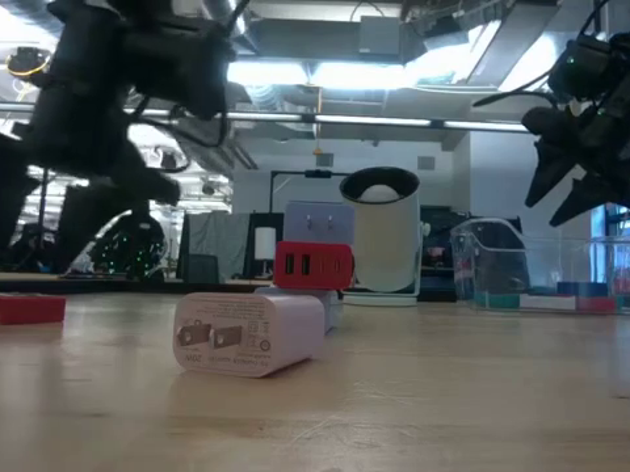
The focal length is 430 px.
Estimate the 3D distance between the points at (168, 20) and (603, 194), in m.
0.50
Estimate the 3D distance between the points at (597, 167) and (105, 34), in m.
0.53
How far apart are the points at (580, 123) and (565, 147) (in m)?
0.07
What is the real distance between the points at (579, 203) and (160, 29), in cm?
49.5
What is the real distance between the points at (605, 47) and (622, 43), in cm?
4.0
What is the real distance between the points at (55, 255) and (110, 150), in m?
0.10
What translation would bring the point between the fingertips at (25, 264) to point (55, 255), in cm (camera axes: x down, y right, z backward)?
-0.8, 3.0, 0.9
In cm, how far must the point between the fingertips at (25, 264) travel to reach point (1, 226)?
3.5
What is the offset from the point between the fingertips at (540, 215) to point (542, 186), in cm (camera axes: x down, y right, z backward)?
-3.3, -1.1, 3.2
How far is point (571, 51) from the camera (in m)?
0.54
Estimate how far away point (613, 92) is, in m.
0.51
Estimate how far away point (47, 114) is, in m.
0.32
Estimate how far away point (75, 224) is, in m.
0.32
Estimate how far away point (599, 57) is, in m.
0.52
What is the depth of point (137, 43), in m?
0.32
